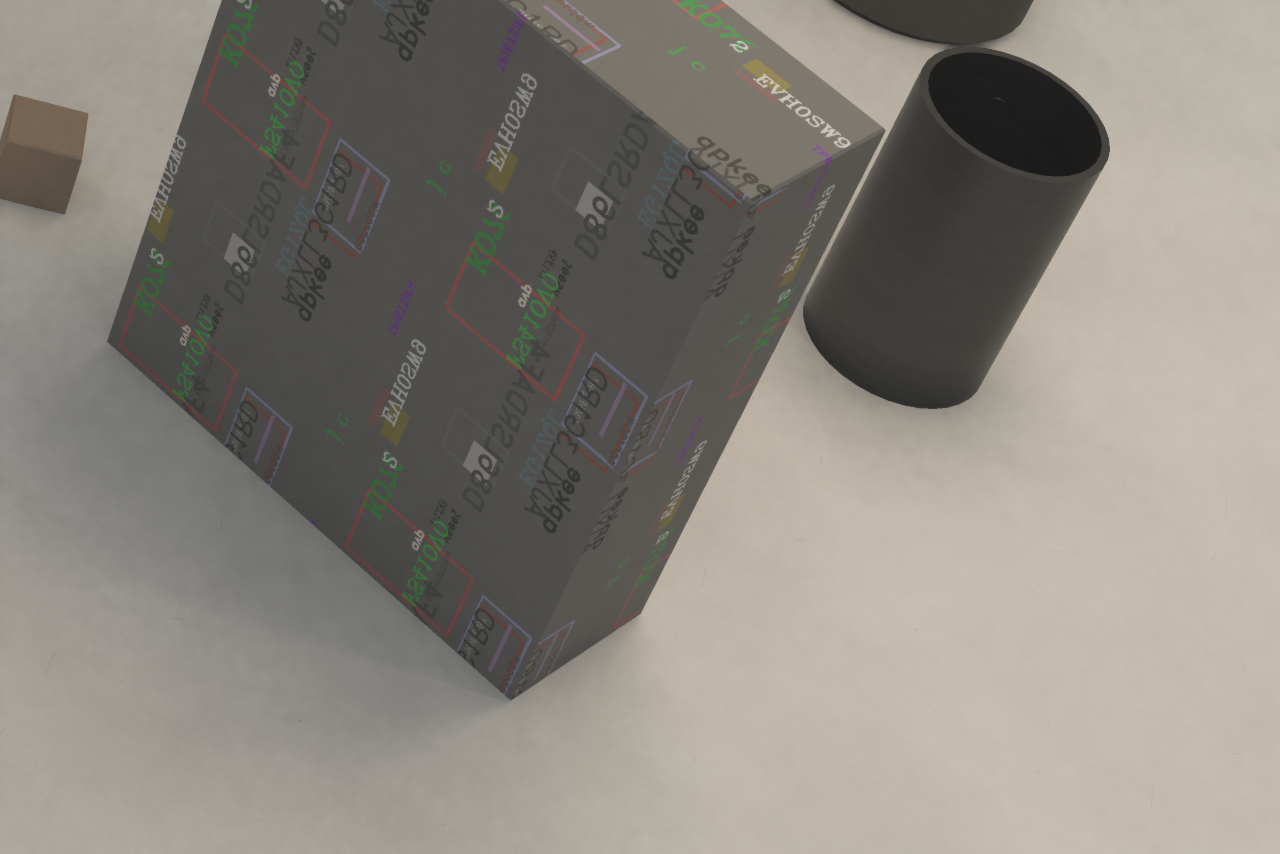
<question>What's the depth to the block located at [41, 153] (mm)?</question>
<answer>1077 mm</answer>
<question>the camera and the mug located at [954, 226] less than 700 mm apart?</question>
<answer>No</answer>
<question>Checking: how far is the box located at [488, 285] from my camera right now (mm)?</question>
<answer>951 mm</answer>
<question>Pixel [1083, 107] closer than 2000 mm to the lens?</question>
<answer>Yes</answer>
<question>depth of pixel [479, 253]
Measure in mm.</question>
<answer>948 mm</answer>
<question>How far from the camera would you say pixel [122, 11] is (mm)?</question>
<answer>1182 mm</answer>
<question>At what distance from the camera does pixel [1055, 735] appear (mm)?</question>
<answer>1080 mm</answer>
